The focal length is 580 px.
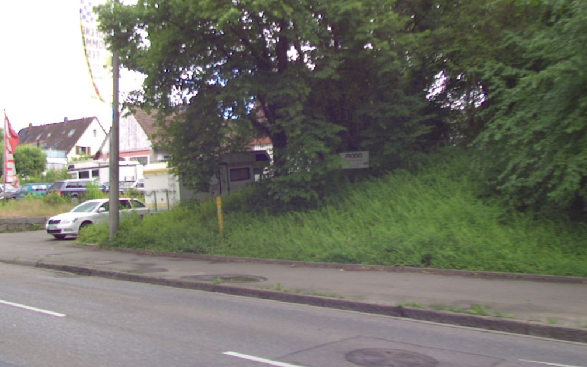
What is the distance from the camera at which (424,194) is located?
1524 cm

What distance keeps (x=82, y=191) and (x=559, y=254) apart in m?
25.1

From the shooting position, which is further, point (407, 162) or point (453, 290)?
point (407, 162)

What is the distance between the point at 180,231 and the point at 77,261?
337 centimetres

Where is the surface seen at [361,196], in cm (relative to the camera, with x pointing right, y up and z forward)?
(173, -34, 1557)

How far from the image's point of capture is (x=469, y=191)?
586 inches

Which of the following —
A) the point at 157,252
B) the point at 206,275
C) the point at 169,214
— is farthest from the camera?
the point at 169,214

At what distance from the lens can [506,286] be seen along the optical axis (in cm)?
964

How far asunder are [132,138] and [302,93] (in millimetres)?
32917

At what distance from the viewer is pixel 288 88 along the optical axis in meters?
14.7

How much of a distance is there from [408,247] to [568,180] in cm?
315

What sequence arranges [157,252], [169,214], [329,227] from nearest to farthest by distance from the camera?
[329,227] → [157,252] → [169,214]

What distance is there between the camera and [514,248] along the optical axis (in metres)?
11.7

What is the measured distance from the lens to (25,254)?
53.6ft

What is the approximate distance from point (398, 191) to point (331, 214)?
1814 millimetres

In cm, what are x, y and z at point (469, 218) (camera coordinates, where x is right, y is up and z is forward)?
(384, -76, 1337)

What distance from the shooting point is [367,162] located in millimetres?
18430

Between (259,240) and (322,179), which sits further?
(322,179)

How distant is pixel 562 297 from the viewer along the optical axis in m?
8.68

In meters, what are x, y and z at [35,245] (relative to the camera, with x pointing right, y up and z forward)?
(-8.81, -2.06, 19.11)

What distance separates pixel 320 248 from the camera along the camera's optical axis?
1375 cm

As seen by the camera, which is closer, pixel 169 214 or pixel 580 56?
pixel 580 56

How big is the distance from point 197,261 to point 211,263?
2.65 ft
